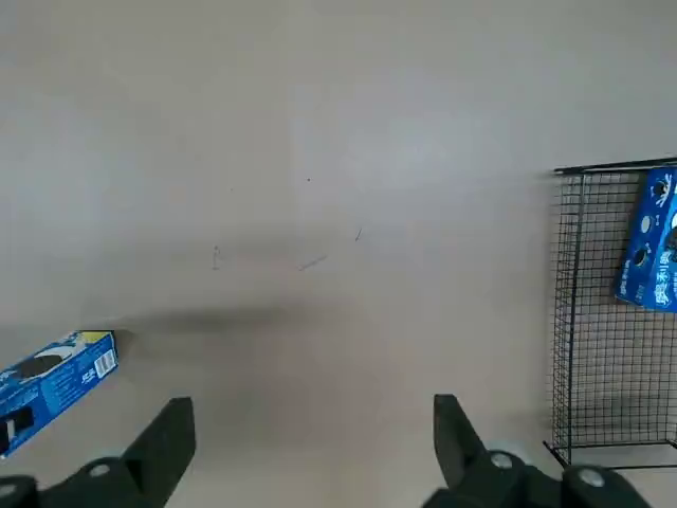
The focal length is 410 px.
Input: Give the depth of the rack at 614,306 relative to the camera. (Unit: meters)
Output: Approx. 0.562 m.
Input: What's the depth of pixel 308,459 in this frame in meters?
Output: Approx. 0.600 m.
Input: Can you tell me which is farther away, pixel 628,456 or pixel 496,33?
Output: Pixel 628,456.
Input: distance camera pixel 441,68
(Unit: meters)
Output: Approx. 0.518 m.
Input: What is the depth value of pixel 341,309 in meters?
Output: Approx. 0.566 m.
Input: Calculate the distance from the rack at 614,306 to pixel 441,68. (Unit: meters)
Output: Approx. 0.399 m.
